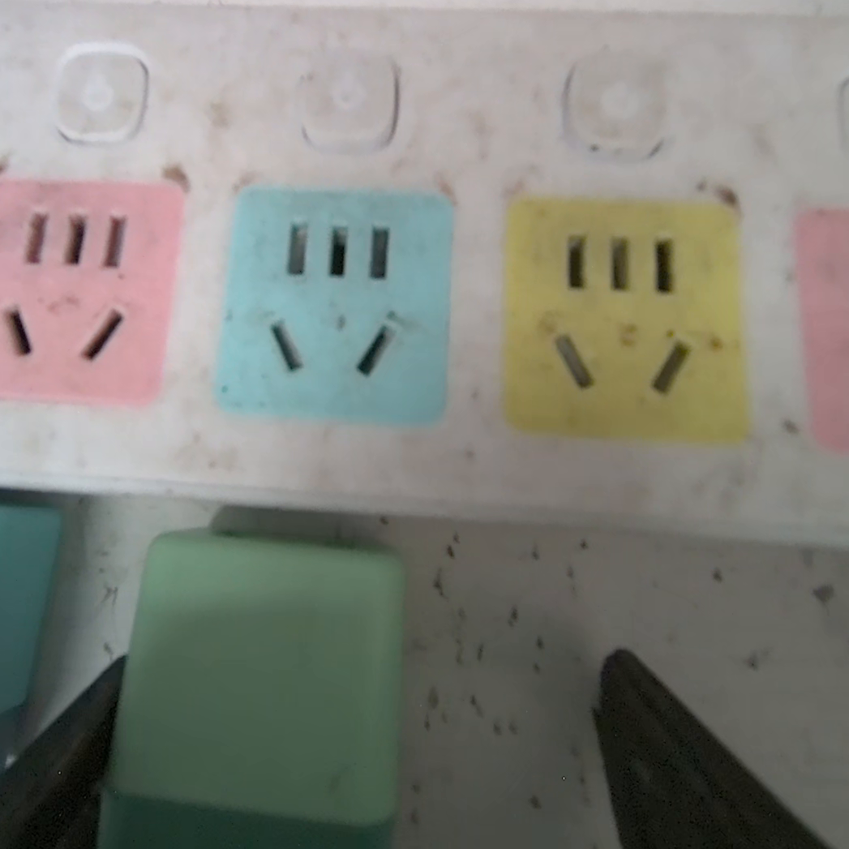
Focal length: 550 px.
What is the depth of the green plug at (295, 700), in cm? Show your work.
Actual size ≈ 3.9 cm
Edges: (120, 695), (400, 704)
Size in the image = sqrt((400 - 120)^2 + (704 - 695)^2) = 280 px
Distance from the camera = focal length * actual size / size in the image = 550 * 3.9 / 280 = 7.7 cm
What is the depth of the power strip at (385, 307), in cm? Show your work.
Actual size ≈ 7.5 cm
Edges: (382, 513), (391, 11)
Size in the image = sqrt((391 - 382)^2 + (513 - 11)^2) = 502 px
Distance from the camera = focal length * actual size / size in the image = 550 * 7.5 / 502 = 8.2 cm
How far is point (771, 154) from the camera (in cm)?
8.3
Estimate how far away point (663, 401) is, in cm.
7.7
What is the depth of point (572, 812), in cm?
9.5
